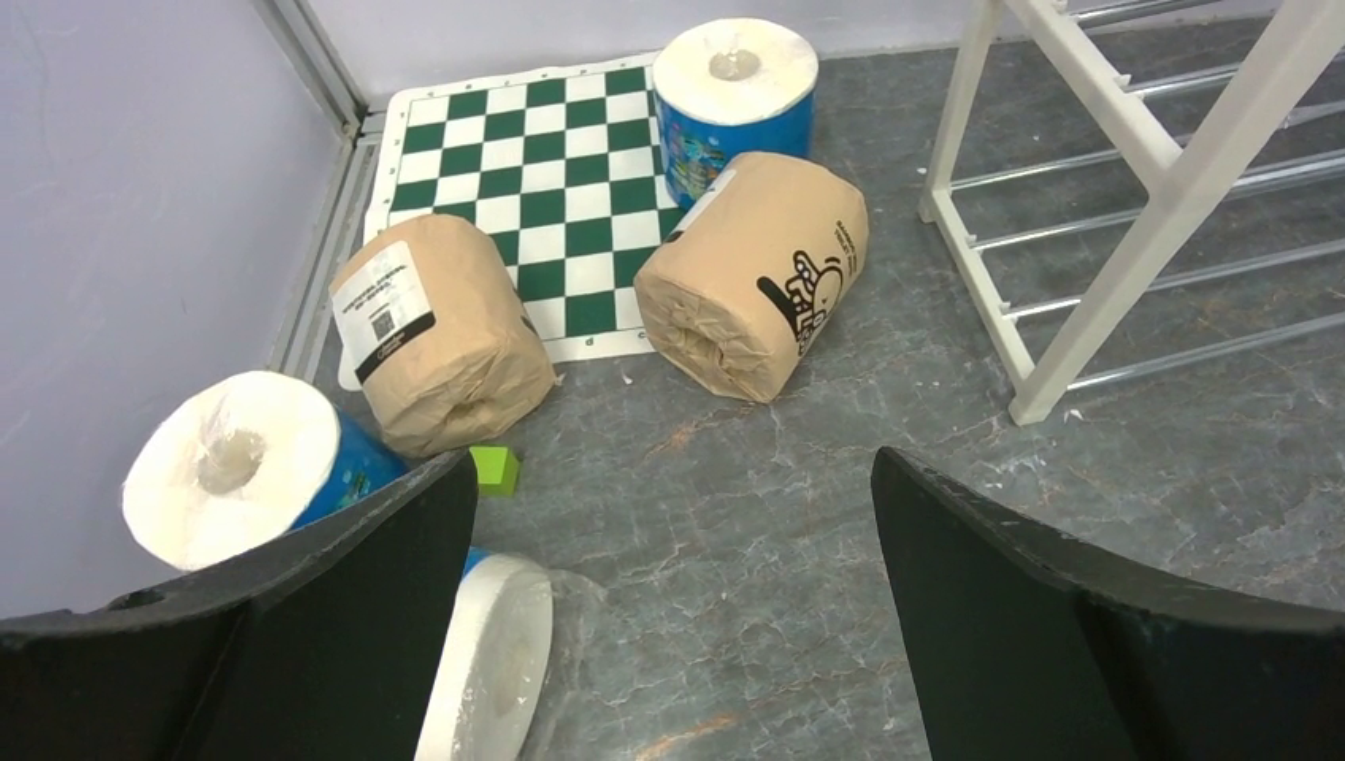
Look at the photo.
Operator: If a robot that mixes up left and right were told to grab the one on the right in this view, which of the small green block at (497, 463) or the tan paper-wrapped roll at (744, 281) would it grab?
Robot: The small green block.
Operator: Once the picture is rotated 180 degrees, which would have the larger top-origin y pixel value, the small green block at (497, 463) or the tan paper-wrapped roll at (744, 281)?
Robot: The tan paper-wrapped roll.
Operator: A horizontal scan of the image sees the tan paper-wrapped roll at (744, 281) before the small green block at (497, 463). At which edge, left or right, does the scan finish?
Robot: Left.
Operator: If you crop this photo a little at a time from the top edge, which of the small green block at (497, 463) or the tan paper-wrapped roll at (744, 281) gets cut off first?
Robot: The tan paper-wrapped roll.
